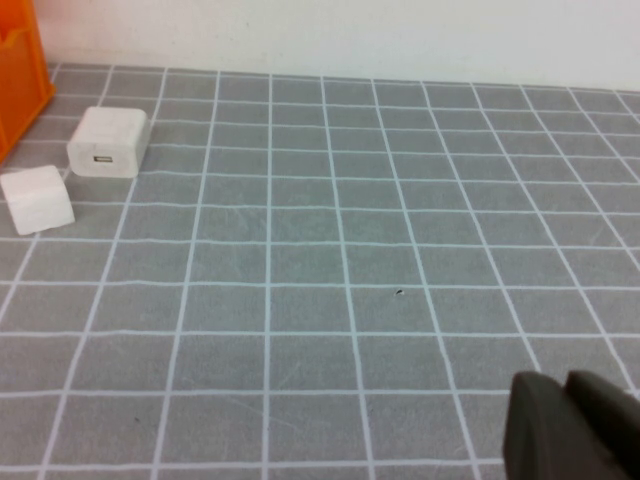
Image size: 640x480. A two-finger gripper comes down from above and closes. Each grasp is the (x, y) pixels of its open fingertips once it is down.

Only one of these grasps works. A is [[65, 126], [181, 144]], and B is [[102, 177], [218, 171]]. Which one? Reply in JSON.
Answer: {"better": "A", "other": "slips"}

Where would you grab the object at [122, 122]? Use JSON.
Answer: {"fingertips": [[48, 161], [165, 159]]}

